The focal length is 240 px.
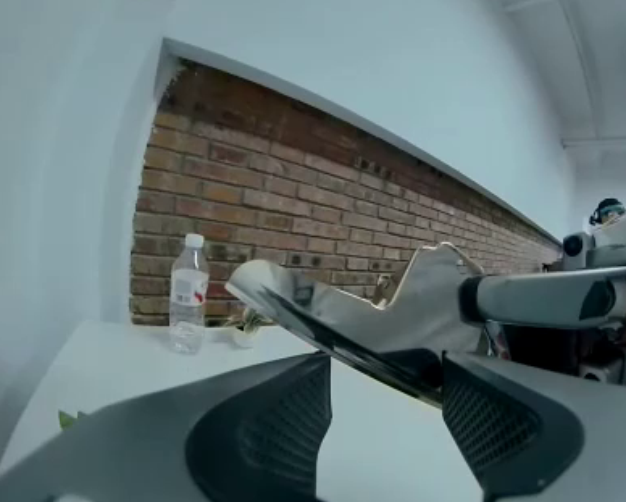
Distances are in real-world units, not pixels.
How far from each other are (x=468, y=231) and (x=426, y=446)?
54.55 inches

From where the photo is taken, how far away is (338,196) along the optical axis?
0.891m

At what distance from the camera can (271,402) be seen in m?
0.072

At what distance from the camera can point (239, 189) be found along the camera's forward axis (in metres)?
0.749

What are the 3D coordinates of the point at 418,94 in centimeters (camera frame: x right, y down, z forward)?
(38.9, -63.4, 80.0)

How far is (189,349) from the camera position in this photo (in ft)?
1.508

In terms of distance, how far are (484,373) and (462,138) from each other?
1260mm

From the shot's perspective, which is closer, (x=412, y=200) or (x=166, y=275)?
(x=166, y=275)

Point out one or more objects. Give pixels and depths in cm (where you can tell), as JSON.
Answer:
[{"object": "clip", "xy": [352, 317], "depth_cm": 10.3}, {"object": "brick wall", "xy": [287, 188], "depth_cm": 81.0}, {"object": "water bottle", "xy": [191, 291]}]

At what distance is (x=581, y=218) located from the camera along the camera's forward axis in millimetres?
2507

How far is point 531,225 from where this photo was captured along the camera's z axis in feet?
5.731

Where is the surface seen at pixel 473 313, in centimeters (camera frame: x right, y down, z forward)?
(8.0, 3.4, 10.5)

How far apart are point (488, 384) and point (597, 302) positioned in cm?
9.1

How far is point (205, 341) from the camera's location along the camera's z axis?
0.521m

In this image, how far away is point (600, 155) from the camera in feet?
6.981

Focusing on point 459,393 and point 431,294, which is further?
point 431,294

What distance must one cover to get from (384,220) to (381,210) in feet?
0.152

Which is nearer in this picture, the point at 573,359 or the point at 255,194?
the point at 573,359
